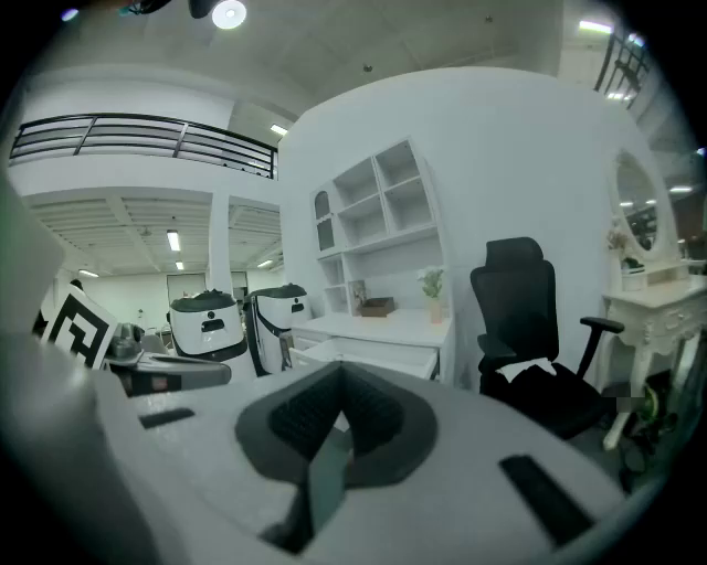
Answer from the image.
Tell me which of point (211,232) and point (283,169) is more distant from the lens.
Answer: Point (283,169)
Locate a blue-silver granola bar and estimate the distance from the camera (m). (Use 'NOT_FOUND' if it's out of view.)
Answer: NOT_FOUND
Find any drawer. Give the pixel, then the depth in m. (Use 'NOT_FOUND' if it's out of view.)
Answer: (370,356), 0.80 m
